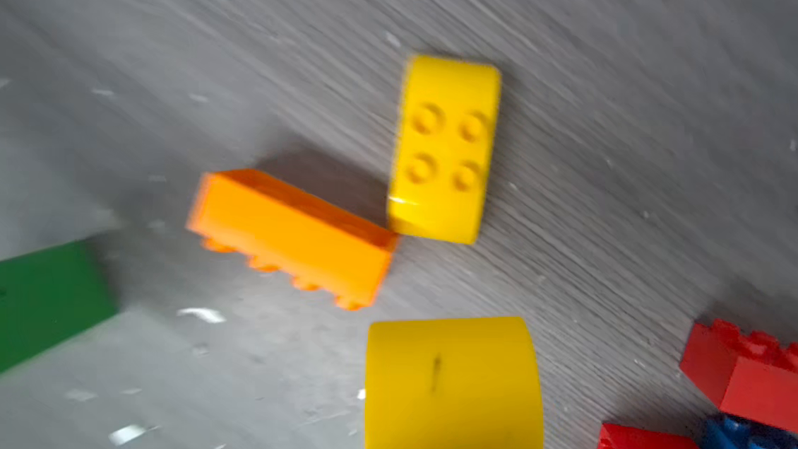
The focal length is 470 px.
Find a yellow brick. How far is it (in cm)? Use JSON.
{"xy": [450, 97], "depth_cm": 16.0}
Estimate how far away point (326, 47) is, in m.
0.177
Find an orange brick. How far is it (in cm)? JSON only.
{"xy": [257, 218], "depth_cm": 15.3}
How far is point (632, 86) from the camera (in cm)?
17.8
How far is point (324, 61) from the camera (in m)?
0.178
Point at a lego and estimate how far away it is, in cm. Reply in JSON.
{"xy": [455, 394], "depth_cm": 8.6}
